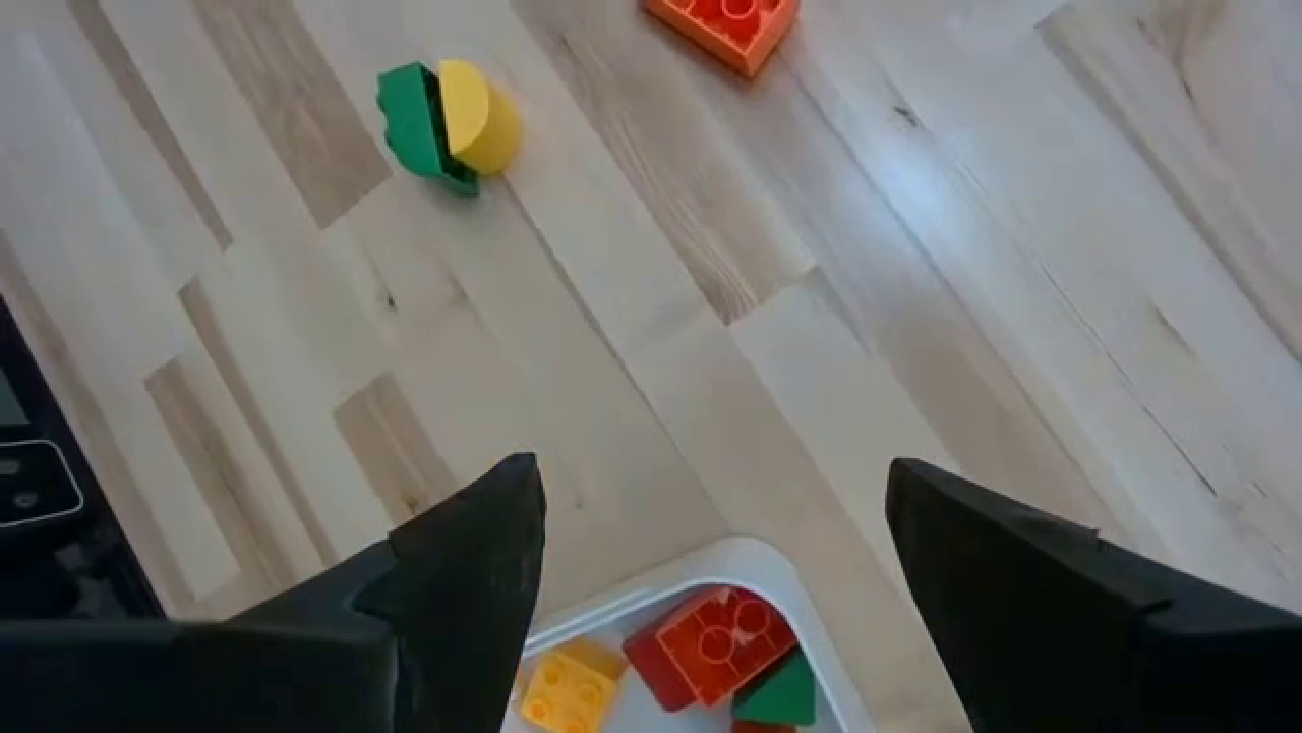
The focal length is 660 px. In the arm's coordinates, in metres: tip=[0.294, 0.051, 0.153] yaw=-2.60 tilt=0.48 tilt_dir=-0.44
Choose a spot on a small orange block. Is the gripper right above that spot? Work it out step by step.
Small orange block: pixel (739, 29)
Where the gripper would land: (802, 431)
Error right in the image ~ -0.021 m
Error up in the image ~ 0.151 m
Image right, in the arm's axes = (cos(yaw), sin(yaw)) = (cos(-2.60), sin(-2.60)) = (-0.857, -0.516)
Image up, in the arm's axes = (-sin(yaw), cos(yaw)) = (0.516, -0.857)
Move = error right * image right + error up * image up = -0.021 * (-0.857, -0.516) + 0.151 * (0.516, -0.857) = (0.096, -0.119) m
Goal = tip + move = (0.294, 0.051) + (0.096, -0.119) = (0.390, -0.068) m
Length of the move = sqrt(0.096**2 + (-0.119)**2) = 0.153 m
Lined up (within 0.02 m)? 0.153 >= 0.02, so no
